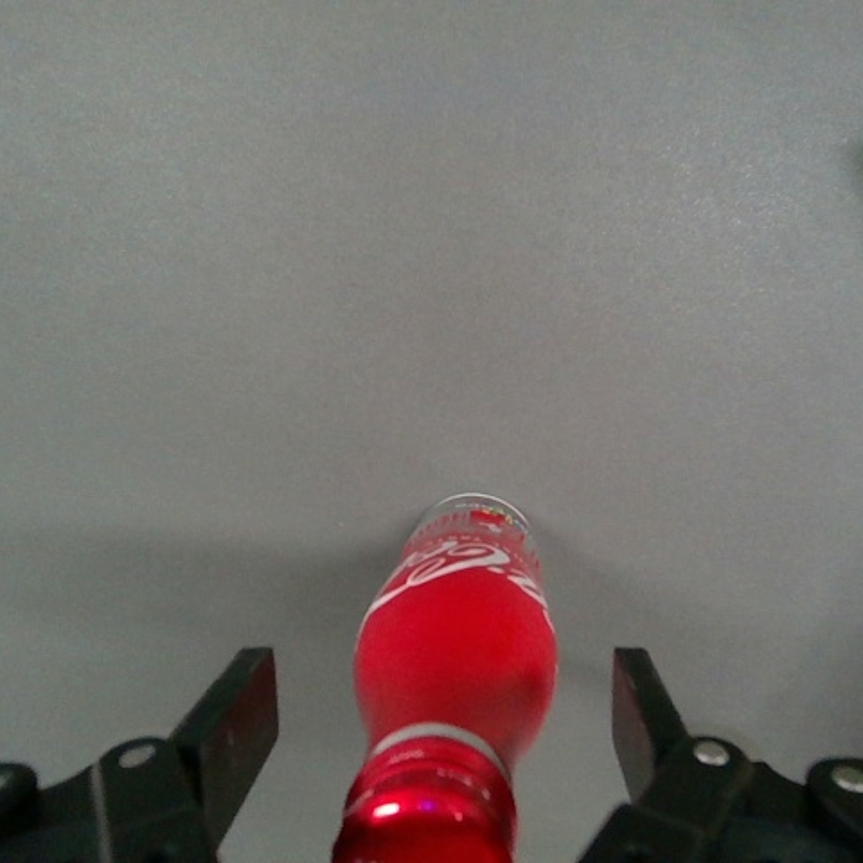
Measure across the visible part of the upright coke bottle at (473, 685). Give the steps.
Actual size ≈ 4.6 cm
Edges: (354, 672), (552, 695)
Size in pixels = √((552 - 354)² + (695 - 672)²) = 199 px
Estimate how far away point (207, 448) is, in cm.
28.6
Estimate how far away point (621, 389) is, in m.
0.279
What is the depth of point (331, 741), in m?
0.293
